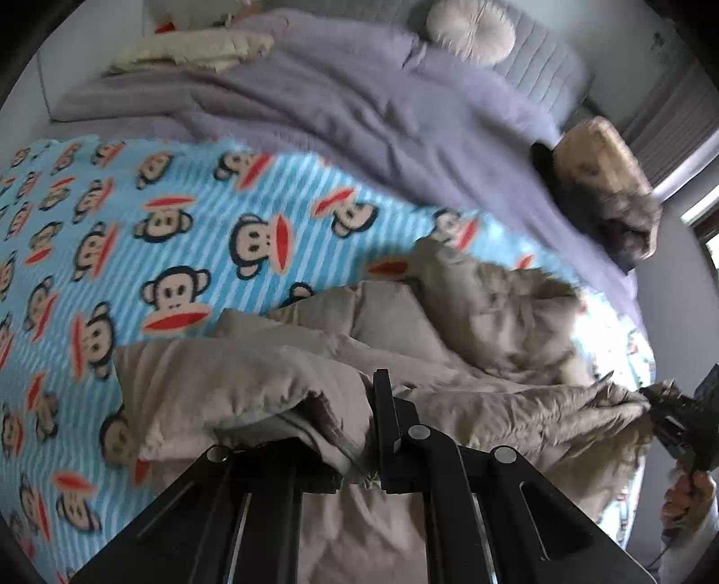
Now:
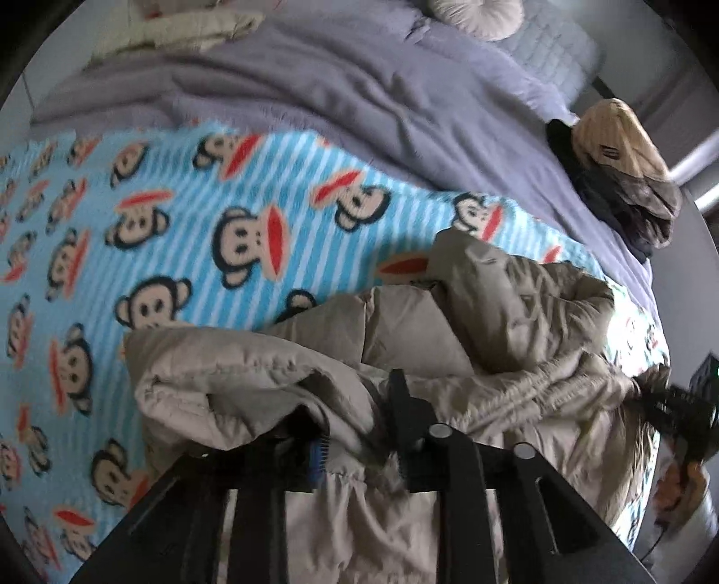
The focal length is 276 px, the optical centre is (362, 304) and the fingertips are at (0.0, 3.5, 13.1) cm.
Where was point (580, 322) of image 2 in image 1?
[545, 317]
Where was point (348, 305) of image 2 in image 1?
[340, 294]
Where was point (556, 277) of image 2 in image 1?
[525, 280]
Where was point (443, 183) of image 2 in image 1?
[425, 199]
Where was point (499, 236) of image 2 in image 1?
[474, 245]
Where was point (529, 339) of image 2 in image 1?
[493, 326]
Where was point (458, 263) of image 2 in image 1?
[431, 263]
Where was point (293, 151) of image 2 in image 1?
[298, 170]
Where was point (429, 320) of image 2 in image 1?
[407, 307]
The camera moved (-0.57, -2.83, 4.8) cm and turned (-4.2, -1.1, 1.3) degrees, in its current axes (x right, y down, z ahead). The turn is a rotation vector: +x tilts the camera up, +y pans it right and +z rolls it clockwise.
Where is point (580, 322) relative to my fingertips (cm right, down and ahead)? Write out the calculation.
Same point in image 1: (545, 317)
Lens distortion: too large to triangulate
Depth ≈ 21.6 cm
Right of the camera ≈ 22.3 cm
Down from the camera ≈ 1.8 cm
From the fingertips = (right, down, depth) − fingertips = (22.3, 1.8, 21.6) − (0.0, 3.5, 13.1) = (22.3, -1.7, 8.5) cm
Would the fingertips close on that exact spot? no
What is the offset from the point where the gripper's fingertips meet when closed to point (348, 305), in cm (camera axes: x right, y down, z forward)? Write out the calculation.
Same point in image 1: (340, 294)
Lens distortion: small
Corrected for the turn = (340, 294) rotated by (4.2, 1.1, -1.3) degrees = (345, 274)
Parallax in y = 274 − 305 = -31 px
Pixels from centre = 274 − 304 = -30 px
Depth = (focal length × move down − pixels from centre × move ahead) / parallax = (276 × (-2.83) − (-30) × 4.8) / (-31) = (-781.08 − (-144)) / (-31) = -637.08 / (-31) = 20.6 cm
Right of the camera = (x − centre x) × depth / focal length = (348 − 362) × 20.6 / 276 = -1.0 cm
Down from the camera = (y − centre y) × depth / focal length = (305 − 304) × 20.6 / 276 = 0.1 cm
From the fingertips = (right, down, depth) − fingertips = (-1.0, 0.1, 20.6) − (0.0, 3.5, 13.1) = (-1.0, -3.4, 7.5) cm
Would the fingertips close on that exact spot? no
